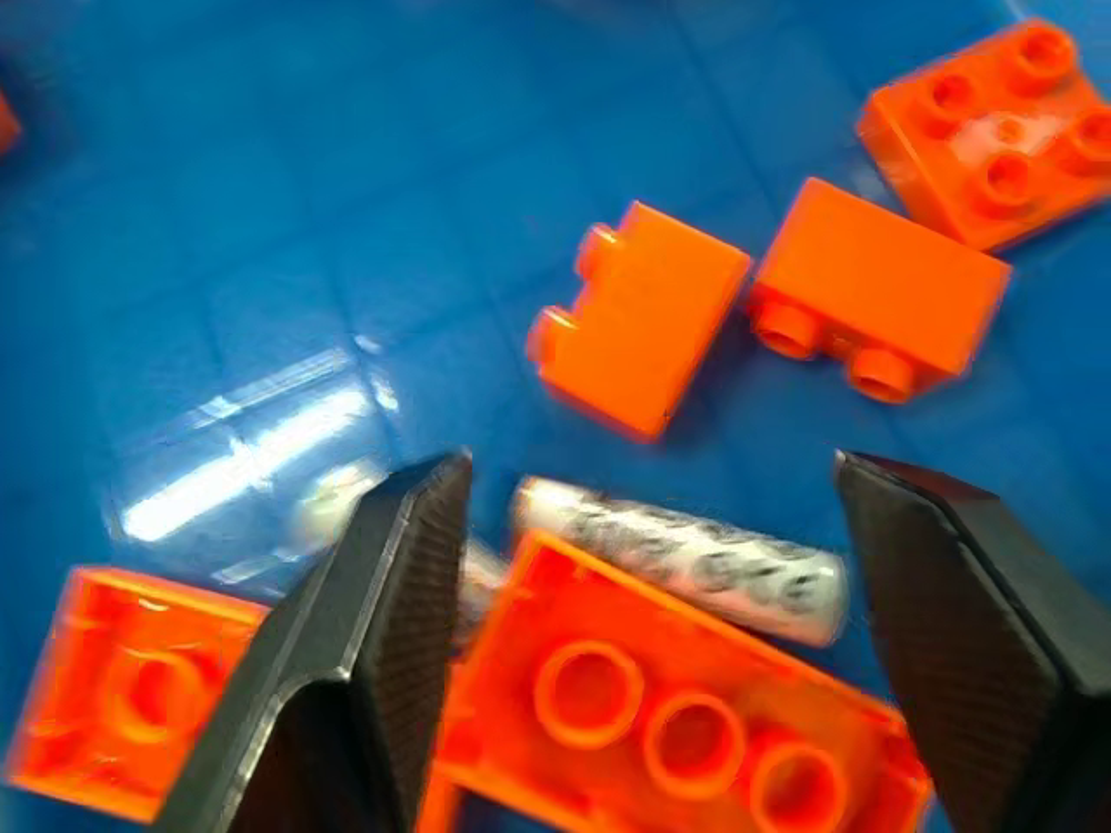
Not the length, the width: how wide is the battery located at (773, 585)? I need it in millimetres. Approx. 13 mm.
how long the battery located at (773, 585) is? I need it in millimetres. Approx. 55 mm.
What depth does the camera see the battery located at (773, 585) at? I need it in millimetres. Approx. 106 mm.
